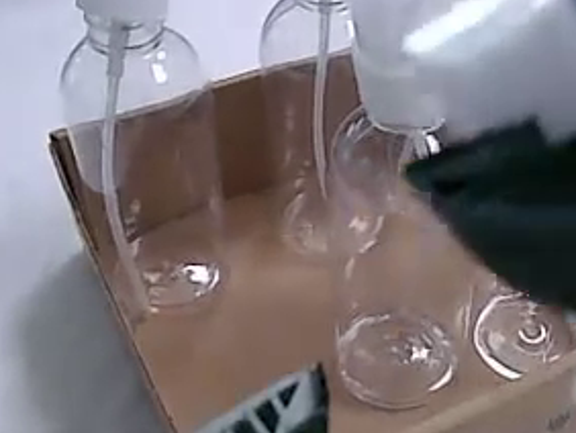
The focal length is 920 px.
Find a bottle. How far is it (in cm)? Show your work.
Position in the image: (137, 94)
Edges: (62, 90), (201, 67)
Apparent span = sqrt((201 - 62)^2 + (90 - 67)^2) = 141 px
Actual span: about 4.0 cm
Distance from the camera = focal length * actual span / apparent span = 920 * 4.0 / 141 = 26.1 cm
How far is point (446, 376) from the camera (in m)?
0.294
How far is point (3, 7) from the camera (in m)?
0.467
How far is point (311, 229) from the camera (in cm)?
34.4
